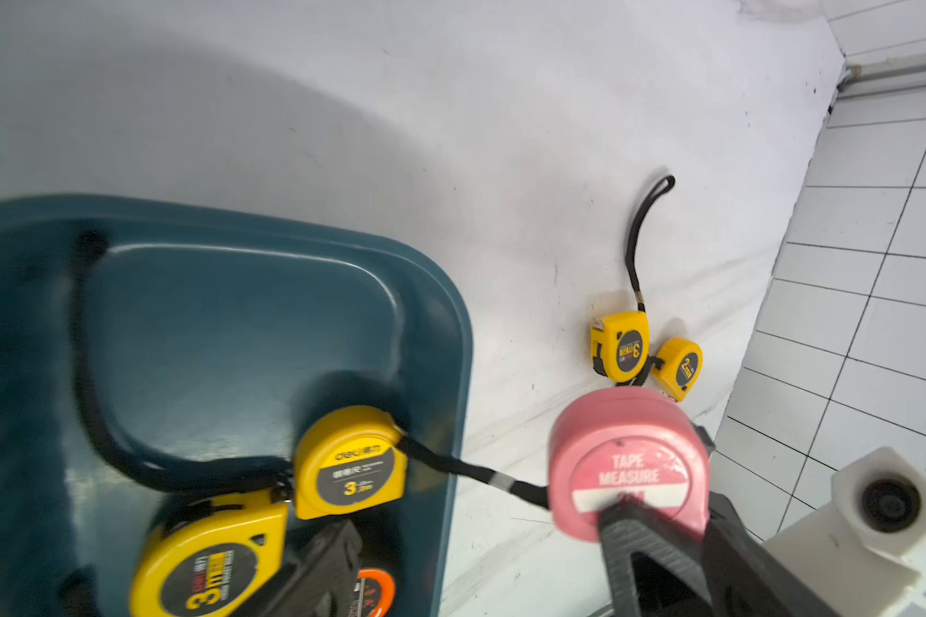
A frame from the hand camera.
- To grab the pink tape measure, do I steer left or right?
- right
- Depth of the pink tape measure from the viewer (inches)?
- around 4.9 in
